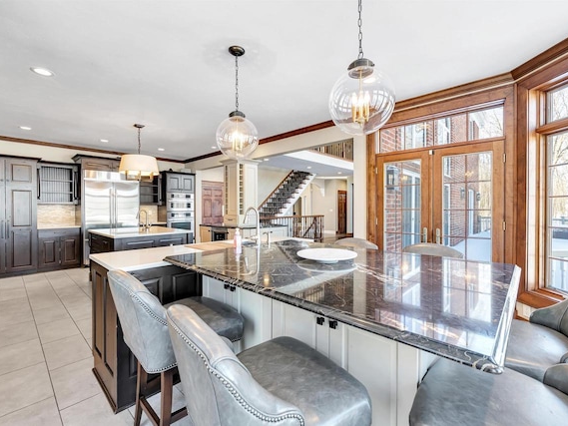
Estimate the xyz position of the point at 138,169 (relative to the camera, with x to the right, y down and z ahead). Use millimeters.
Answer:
(-2080, -629, 4226)

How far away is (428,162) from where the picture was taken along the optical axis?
3.67 meters

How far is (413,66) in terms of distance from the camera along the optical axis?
287 centimetres

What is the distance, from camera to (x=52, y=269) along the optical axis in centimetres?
598

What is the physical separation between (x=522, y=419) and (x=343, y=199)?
12787 mm

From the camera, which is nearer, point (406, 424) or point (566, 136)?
point (406, 424)

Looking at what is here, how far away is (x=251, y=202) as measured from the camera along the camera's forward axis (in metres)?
6.78

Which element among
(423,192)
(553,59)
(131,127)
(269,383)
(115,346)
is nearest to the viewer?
(269,383)

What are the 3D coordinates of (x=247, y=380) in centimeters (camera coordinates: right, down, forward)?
(-9, 42, 73)

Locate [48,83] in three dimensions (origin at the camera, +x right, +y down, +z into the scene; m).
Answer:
(-2.62, -1.45, 3.32)

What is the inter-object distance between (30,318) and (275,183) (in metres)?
8.77

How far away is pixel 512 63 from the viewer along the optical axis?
2790 millimetres

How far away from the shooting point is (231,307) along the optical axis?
1.84 meters

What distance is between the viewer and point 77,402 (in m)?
1.99

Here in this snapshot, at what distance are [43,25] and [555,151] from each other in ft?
15.2

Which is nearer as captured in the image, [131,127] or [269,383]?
[269,383]

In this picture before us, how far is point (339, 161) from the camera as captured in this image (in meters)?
8.98

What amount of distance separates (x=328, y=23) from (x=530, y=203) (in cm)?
264

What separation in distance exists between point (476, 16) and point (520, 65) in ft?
3.83

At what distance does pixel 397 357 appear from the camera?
1161 millimetres

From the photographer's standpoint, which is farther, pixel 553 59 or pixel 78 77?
pixel 78 77

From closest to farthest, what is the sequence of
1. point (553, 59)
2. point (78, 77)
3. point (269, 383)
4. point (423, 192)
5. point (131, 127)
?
point (269, 383), point (553, 59), point (78, 77), point (423, 192), point (131, 127)

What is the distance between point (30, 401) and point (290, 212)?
9.91 metres
